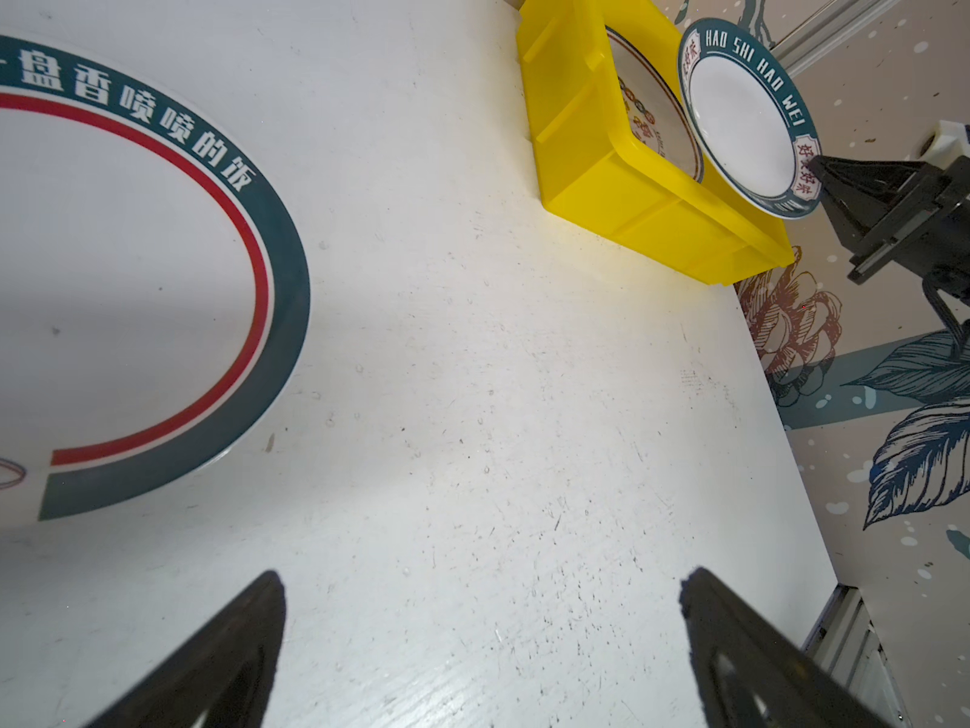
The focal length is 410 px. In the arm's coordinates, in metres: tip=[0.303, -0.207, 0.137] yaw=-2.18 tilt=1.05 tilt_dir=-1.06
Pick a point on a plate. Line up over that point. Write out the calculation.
Plate: at (107, 292)
Where the gripper would land: (311, 575)
Gap right in the image ≈ -0.099 m
Gap up in the image ≈ 0.100 m
Image right, in the arm's axes = (cos(yaw), sin(yaw)) = (cos(-2.18), sin(-2.18)) = (-0.572, -0.820)
Image up, in the arm's axes = (-sin(yaw), cos(yaw)) = (0.820, -0.572)
Move = gap right × image right + gap up × image up = -0.099 × (-0.572, -0.820) + 0.100 × (0.820, -0.572) = (0.139, 0.024) m
New position = tip + move = (0.303, -0.207) + (0.139, 0.024) = (0.442, -0.183) m
Distance to move = √(0.139² + 0.024²) = 0.141 m
Lined up before moving (within 0.02 m)? 0.141 ≥ 0.02, so no
